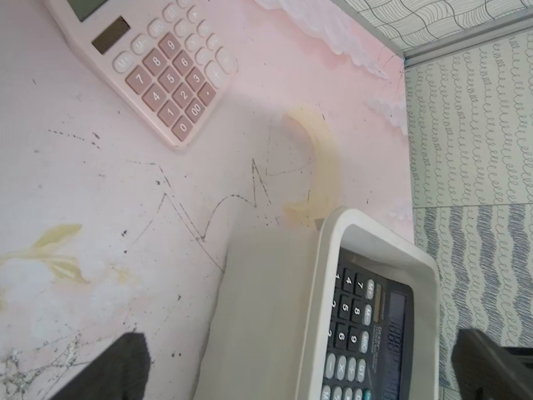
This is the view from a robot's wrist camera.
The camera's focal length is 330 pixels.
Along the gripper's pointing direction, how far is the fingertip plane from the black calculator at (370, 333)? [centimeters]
14.5 centimeters.
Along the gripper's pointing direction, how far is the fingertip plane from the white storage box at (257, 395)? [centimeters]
7.1 centimeters.
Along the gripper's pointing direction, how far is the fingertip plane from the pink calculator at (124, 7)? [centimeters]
21.1 centimeters.
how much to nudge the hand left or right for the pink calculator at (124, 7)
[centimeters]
Left: 13.5 centimeters.
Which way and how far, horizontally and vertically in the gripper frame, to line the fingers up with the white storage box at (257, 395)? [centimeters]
Left: 3.0 centimeters; down: 14.5 centimeters.
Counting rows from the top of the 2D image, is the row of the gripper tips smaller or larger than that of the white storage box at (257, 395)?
Smaller.
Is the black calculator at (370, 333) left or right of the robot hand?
Right.
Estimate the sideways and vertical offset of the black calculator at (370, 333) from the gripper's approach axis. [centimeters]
Right: 6.5 centimeters; down: 18.3 centimeters.
